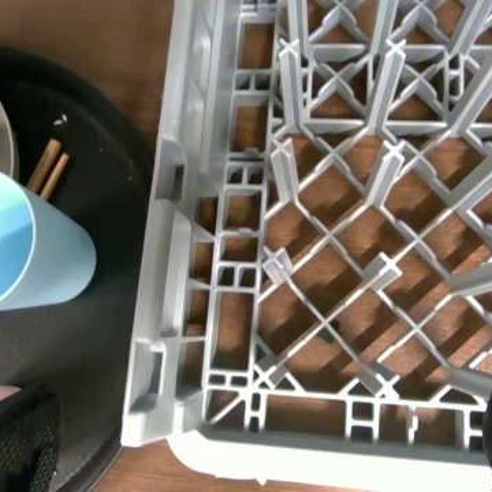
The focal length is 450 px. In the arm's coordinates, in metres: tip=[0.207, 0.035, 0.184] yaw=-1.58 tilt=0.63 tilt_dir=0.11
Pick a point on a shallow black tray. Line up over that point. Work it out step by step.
Shallow black tray: pixel (58, 346)
Spot straight below the gripper: (299, 359)
Offset right in the picture ≈ -0.164 m
Offset up in the picture ≈ 0.007 m
Picture right, in the arm's axes = (cos(yaw), sin(yaw)) = (cos(-1.58), sin(-1.58)) = (-0.009, -1.000)
Picture up, in the arm's axes = (-sin(yaw), cos(yaw)) = (1.000, -0.009)
Move = offset right × picture right + offset up × picture up = -0.164 × (-0.009, -1.000) + 0.007 × (1.000, -0.009) = (0.008, 0.164) m
Target = tip + move = (0.207, 0.035) + (0.008, 0.164) = (0.215, 0.199) m
Distance to move = √(0.008² + 0.164²) = 0.164 m
Lined up already (within 0.02 m)? 0.164 ≥ 0.02, so no
